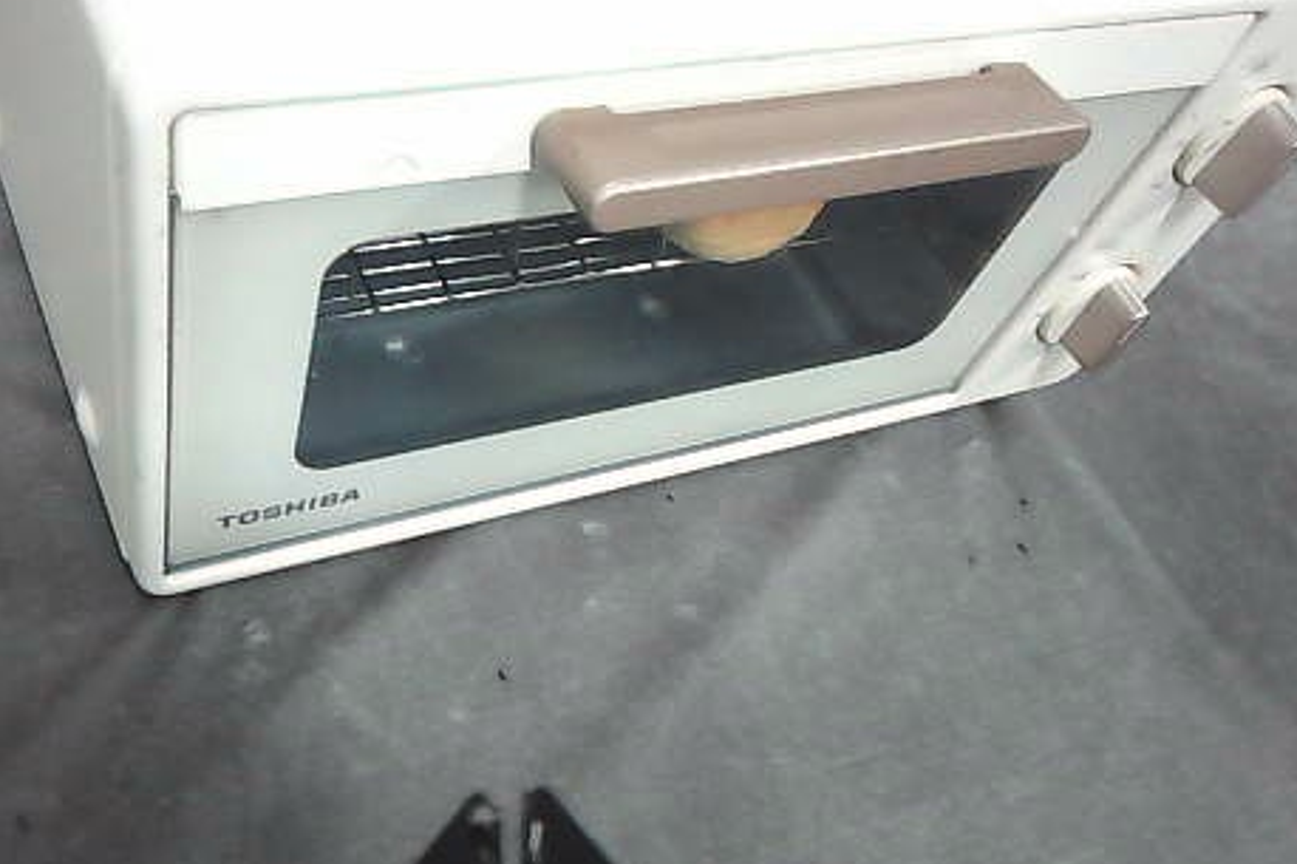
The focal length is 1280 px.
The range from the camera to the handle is twenty-six centimetres.
